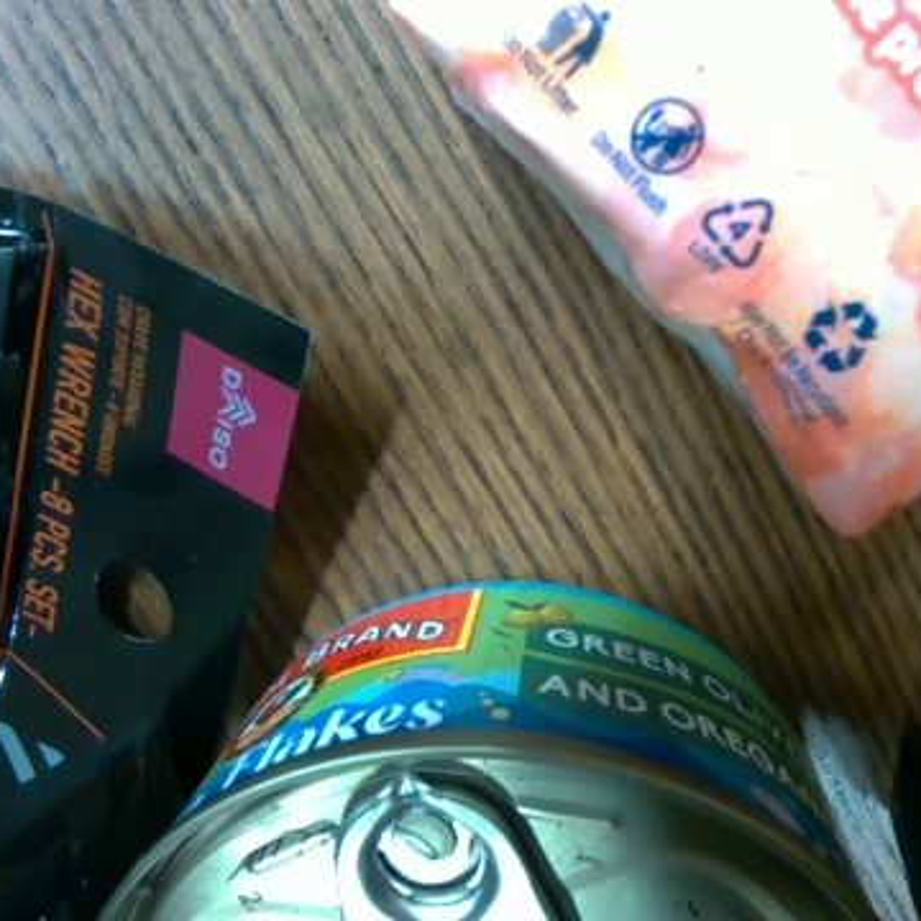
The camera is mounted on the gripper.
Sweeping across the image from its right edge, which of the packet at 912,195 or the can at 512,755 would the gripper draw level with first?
the packet
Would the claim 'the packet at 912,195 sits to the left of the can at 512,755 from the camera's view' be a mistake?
yes
